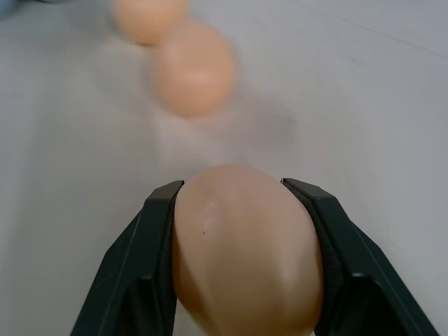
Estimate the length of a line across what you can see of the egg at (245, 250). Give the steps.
Actual size ≈ 3.6 cm
Edges: (172, 250), (319, 250)
Apparent size = 319 - 172 = 147 px
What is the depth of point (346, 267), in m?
0.057
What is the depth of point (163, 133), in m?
0.143
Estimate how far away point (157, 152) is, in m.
0.136
